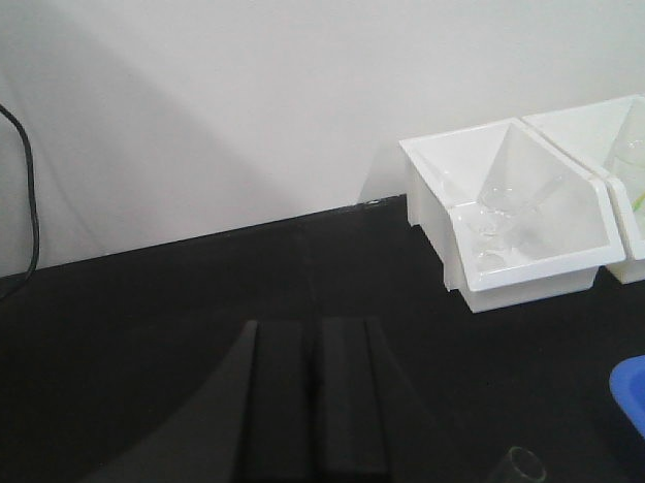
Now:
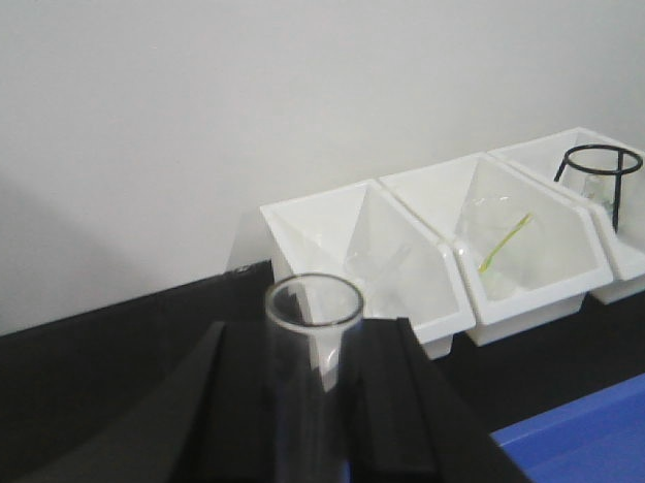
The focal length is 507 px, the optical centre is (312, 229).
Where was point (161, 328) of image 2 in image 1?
[301, 247]
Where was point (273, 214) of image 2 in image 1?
[413, 147]
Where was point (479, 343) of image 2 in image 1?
[624, 280]
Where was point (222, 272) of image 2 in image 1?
[354, 204]
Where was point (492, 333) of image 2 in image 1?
[640, 272]
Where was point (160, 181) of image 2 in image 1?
[307, 112]
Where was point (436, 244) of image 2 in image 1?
[588, 179]
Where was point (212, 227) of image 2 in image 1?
[349, 159]
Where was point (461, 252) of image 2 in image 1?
[615, 187]
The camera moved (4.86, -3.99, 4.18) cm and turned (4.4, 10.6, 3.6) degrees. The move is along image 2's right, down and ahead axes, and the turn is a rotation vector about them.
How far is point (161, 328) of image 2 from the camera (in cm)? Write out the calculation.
In image 1: (301, 247)
Lens distortion: small
Corrected for the turn = (301, 247) rotated by (-4.4, -10.6, -3.6) degrees = (208, 291)
Disparity in x = 208 - 161 = 47 px
Pixels from centre = 208 - 312 = -104 px
Depth = (focal length · move right - pixels from centre · move ahead) / disparity = (507 · 4.86 - (-104) · 4.18) / 47 = (2464.02 - (-434.72)) / 47 = 2898.74 / 47 = 61.7 cm
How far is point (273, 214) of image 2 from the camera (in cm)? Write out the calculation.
In image 1: (413, 147)
Lens distortion: small
Corrected for the turn = (413, 147) rotated by (-4.4, -10.6, -3.6) degrees = (313, 185)
Disparity in x = 313 - 273 = 40 px
Pixels from centre = 313 - 312 = 1 px
Depth = (focal length · move right - pixels from centre · move ahead) / disparity = (507 · 4.86 - 1 · 4.18) / 40 = (2464.02 - 4.18) / 40 = 2459.84 / 40 = 61.5 cm
